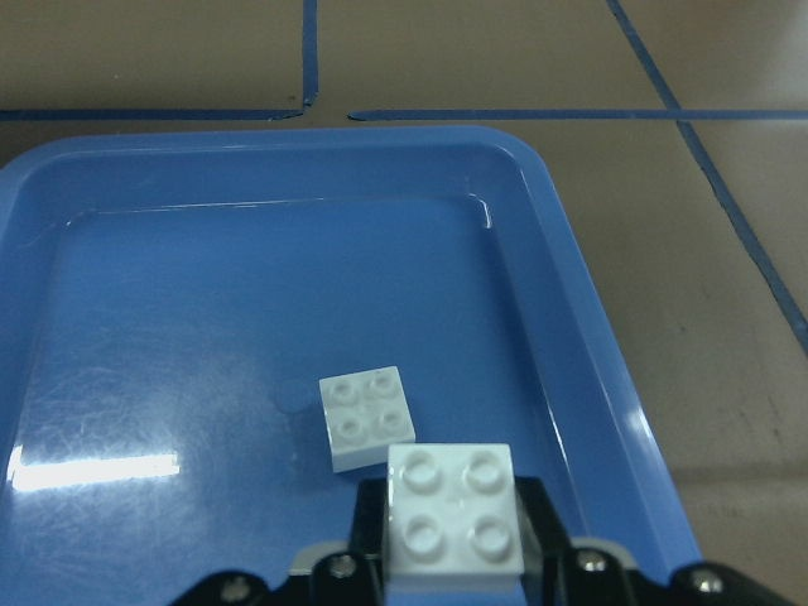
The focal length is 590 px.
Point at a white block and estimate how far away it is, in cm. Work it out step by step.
Location: (452, 523)
Edges: (389, 518), (516, 518)
Apparent span = 516 − 389 = 127 px
Actual span ≈ 3.1 cm
Distance from the camera = focal length × actual span / apparent span = 590 × 3.1 / 127 = 14.4 cm
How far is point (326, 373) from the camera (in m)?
0.25
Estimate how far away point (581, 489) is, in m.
0.23
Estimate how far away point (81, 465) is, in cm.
21.7
